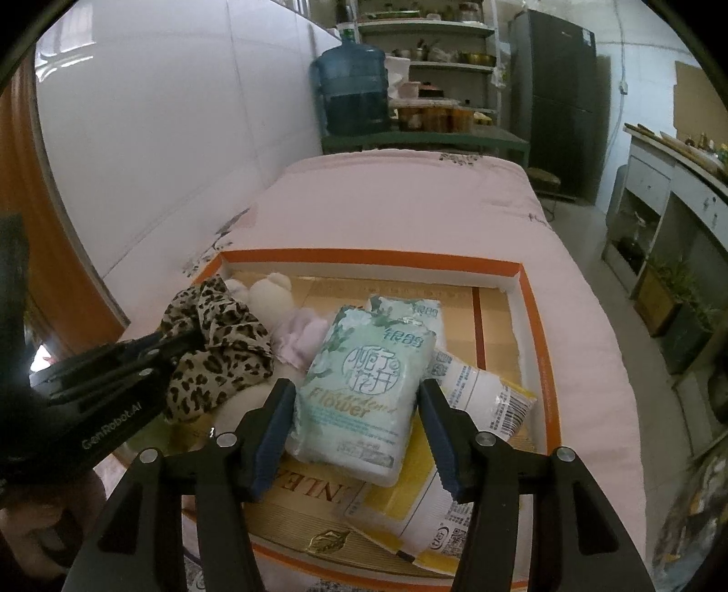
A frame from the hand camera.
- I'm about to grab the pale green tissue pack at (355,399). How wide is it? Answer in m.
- about 0.048 meters
